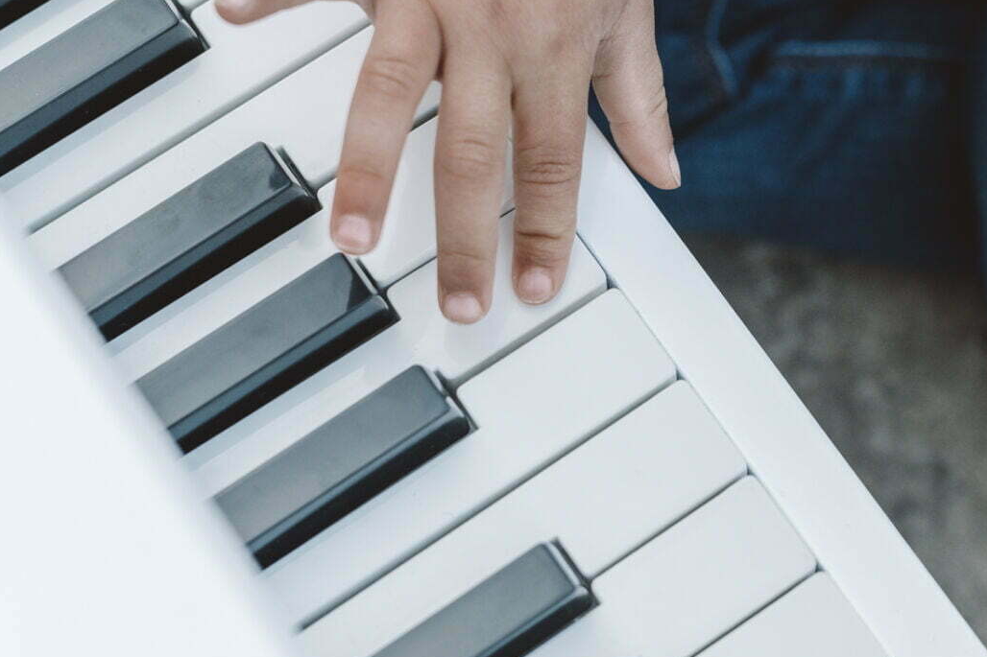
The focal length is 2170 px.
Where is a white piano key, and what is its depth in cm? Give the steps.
Pixel: (541, 513)
Opposite edges: (307, 650), (718, 429)
Span in pixels = √((718 − 307)² + (650 − 429)²) = 467 px
Real span ≈ 9.1 cm
Depth = focal length × real span ÷ span in pixels = 2170 × 9.1 ÷ 467 = 42.3 cm
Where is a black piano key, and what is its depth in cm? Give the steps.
Pixel: (186, 239)
Opposite edges: (82, 304), (294, 175)
Span in pixels = √((294 − 82)² + (304 − 175)²) = 248 px
Real span ≈ 4.9 cm
Depth = focal length × real span ÷ span in pixels = 2170 × 4.9 ÷ 248 = 42.9 cm
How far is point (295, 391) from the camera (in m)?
0.426
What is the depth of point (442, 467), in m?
0.424
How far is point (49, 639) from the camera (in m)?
0.383
